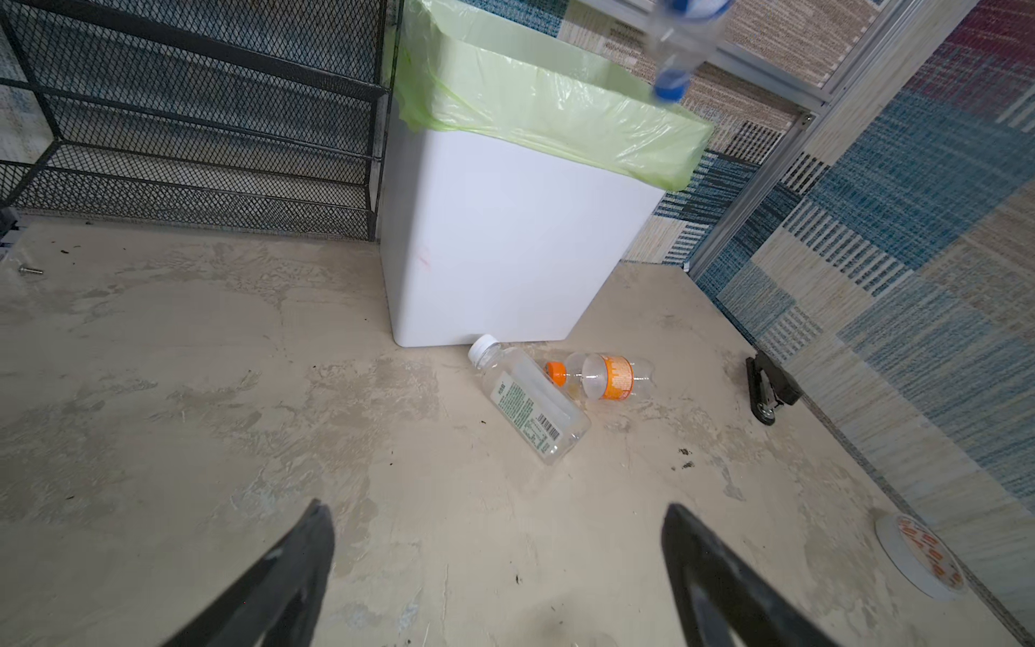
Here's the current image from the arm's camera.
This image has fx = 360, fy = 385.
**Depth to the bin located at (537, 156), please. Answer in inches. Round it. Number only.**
13

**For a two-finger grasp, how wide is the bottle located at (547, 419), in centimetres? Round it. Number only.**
7

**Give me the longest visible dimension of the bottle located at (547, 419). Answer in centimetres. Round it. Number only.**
16

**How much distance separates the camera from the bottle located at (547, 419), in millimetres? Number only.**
388

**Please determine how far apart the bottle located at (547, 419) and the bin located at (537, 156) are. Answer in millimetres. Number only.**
246

